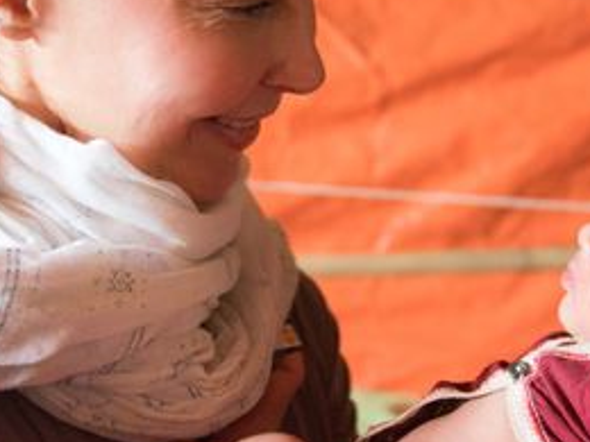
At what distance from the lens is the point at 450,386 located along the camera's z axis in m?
1.10

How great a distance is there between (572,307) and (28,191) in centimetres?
42

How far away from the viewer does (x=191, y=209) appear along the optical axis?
98 cm

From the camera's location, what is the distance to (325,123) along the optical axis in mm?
2601

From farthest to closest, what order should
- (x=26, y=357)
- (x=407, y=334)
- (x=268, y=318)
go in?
(x=407, y=334) > (x=268, y=318) > (x=26, y=357)

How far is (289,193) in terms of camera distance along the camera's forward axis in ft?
8.50

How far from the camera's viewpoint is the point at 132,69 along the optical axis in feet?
2.93

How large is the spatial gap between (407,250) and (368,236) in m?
0.08

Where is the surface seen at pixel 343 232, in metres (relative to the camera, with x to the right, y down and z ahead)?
(0.09, 0.02, 2.61)

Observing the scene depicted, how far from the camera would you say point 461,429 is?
104 cm

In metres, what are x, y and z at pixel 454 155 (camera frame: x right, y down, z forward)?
(0.31, -0.13, 2.62)

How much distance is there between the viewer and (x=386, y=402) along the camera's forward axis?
2.54 metres

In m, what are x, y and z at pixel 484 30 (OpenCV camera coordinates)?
(0.37, -0.37, 2.64)

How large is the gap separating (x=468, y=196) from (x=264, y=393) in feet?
5.13

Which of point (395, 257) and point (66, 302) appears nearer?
point (66, 302)

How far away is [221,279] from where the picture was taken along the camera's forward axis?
3.40 feet

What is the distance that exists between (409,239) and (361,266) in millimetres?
106

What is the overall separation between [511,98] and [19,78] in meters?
1.79

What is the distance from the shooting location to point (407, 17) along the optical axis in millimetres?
2634

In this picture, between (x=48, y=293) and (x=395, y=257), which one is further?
(x=395, y=257)

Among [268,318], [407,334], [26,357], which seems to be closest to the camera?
[26,357]

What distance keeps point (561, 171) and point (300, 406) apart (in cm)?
156

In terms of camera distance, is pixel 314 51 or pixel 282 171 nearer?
pixel 314 51
